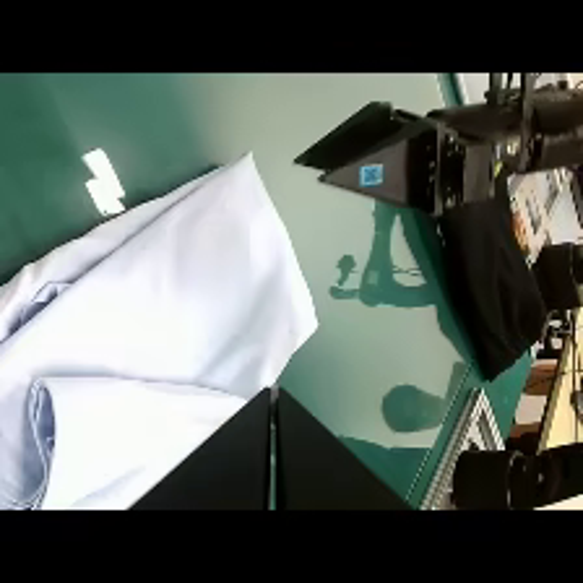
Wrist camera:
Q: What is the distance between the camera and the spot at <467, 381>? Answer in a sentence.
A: The spot at <467, 381> sits 88.4 centimetres from the camera.
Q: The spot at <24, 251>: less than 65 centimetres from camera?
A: yes
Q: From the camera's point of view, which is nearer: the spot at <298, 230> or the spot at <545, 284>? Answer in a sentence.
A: Between the spot at <298, 230> and the spot at <545, 284>, the lens is nearest to the spot at <298, 230>.
